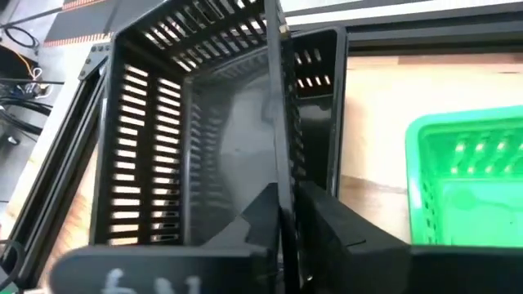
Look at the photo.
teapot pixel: Teapot not found.
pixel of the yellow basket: Not in this picture.
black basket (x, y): 196,130
